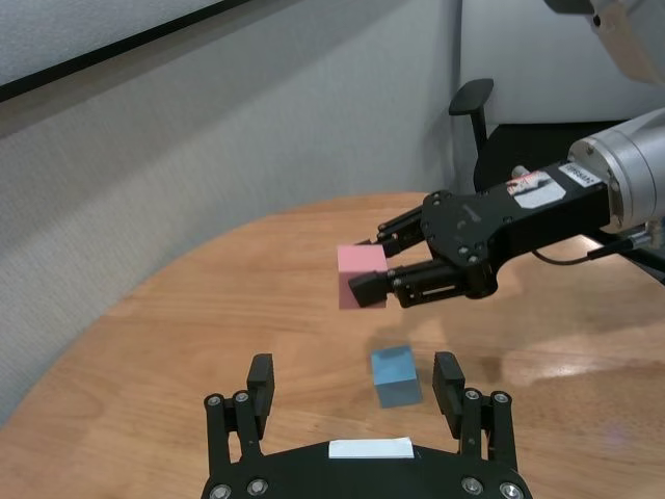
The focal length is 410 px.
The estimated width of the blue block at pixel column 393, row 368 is 1 inch.
